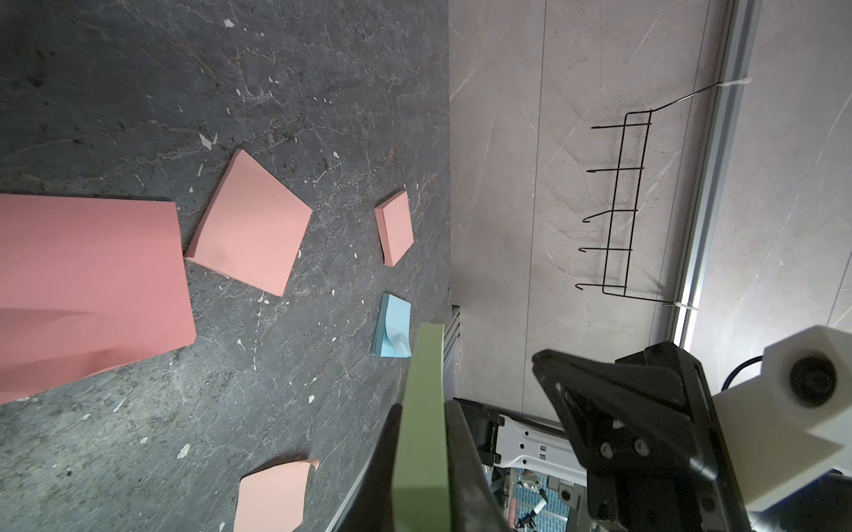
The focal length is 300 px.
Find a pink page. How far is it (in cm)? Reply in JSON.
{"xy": [96, 309], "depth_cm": 13.7}
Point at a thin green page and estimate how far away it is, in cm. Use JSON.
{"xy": [421, 473], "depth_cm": 5.6}
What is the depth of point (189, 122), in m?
0.174
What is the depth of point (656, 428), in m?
0.137
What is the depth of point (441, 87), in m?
0.561
